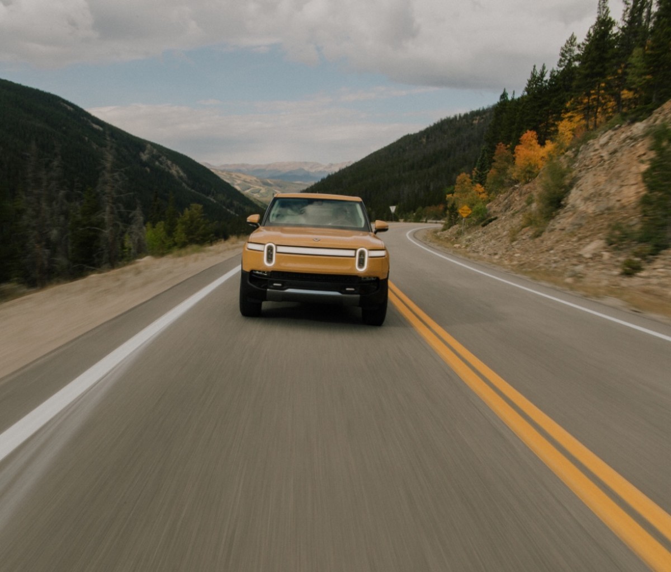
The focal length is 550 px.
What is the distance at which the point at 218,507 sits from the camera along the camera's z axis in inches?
105

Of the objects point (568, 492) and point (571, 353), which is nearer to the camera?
point (568, 492)

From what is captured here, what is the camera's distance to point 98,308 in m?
8.70

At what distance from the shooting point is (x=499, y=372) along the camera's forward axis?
18.0 feet

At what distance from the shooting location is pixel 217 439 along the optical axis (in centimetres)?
352

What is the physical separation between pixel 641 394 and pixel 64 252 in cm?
7638

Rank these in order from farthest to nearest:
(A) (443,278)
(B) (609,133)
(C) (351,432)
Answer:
(B) (609,133), (A) (443,278), (C) (351,432)

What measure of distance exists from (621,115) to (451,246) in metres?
11.6

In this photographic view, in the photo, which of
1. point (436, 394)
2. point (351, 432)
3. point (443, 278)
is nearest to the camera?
point (351, 432)

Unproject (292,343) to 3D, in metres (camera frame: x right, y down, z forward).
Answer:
(-0.49, 0.65, 6.28)

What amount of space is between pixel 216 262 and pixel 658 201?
13.0 meters

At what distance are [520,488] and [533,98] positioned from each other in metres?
72.9

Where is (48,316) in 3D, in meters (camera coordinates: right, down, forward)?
(-4.24, 0.45, 8.14)

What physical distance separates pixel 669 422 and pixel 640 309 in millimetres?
6640

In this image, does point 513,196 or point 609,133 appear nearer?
point 609,133

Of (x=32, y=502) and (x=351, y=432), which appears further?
(x=351, y=432)

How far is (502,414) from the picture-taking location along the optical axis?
4.21m

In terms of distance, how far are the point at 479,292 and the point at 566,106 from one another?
200 feet

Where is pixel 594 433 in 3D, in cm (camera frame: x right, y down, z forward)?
(185, 105, 393)

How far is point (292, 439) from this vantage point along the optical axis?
3549 millimetres

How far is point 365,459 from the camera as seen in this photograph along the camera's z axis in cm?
329

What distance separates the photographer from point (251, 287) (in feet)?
23.6

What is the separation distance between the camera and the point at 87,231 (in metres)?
64.4
